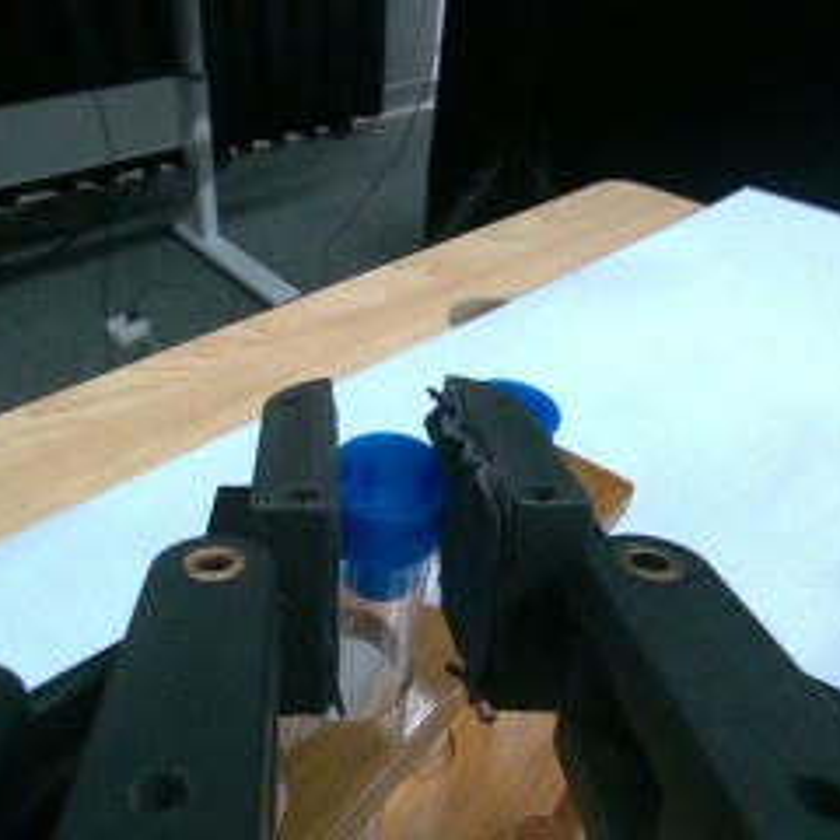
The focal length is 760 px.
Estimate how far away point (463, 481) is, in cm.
8.4
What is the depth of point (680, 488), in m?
0.286
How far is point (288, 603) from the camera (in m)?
0.077
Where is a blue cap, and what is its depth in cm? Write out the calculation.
Location: (390, 463)
Opposite edges: (392, 435), (392, 596)
Apparent size = 596 - 435 = 161 px
True size ≈ 1.9 cm
Distance from the camera = focal length · true size / apparent size = 760 · 1.9 / 161 = 9.0 cm
